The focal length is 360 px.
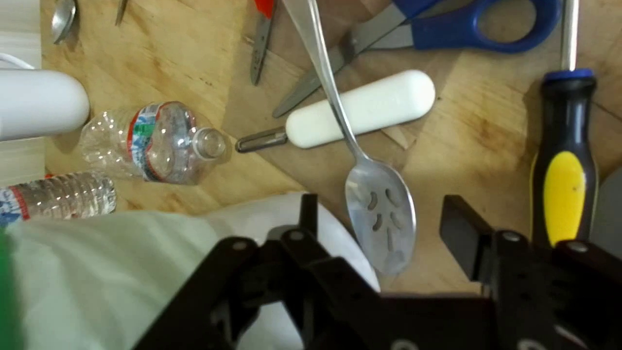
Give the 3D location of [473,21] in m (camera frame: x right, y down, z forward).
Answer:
(0.086, -0.084, 0.192)

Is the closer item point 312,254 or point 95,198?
point 312,254

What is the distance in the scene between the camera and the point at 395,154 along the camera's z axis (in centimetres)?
24.3

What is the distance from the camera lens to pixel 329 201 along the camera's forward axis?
28.5 cm

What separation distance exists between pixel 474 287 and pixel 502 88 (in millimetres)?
128

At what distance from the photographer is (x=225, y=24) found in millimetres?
302

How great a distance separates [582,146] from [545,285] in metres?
0.11

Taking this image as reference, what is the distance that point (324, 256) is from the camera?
0.10 meters

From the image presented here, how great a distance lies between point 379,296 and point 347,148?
184 mm

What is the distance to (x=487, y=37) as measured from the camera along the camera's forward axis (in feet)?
0.63

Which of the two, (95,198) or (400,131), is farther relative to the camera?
(95,198)

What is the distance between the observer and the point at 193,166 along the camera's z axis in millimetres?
331

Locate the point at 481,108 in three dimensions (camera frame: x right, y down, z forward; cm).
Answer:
(9.8, -4.0, 20.7)

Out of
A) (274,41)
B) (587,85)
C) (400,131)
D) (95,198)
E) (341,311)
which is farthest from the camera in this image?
(95,198)

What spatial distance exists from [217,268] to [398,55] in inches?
7.09

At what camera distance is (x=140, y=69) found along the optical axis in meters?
0.39

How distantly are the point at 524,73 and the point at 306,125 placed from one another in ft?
0.46

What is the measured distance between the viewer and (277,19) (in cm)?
27.1

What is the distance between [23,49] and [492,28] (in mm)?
598

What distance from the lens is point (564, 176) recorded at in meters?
0.17

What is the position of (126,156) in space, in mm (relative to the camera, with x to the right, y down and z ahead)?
(-190, -20, 363)

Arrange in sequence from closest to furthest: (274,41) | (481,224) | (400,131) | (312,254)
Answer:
1. (312,254)
2. (481,224)
3. (400,131)
4. (274,41)
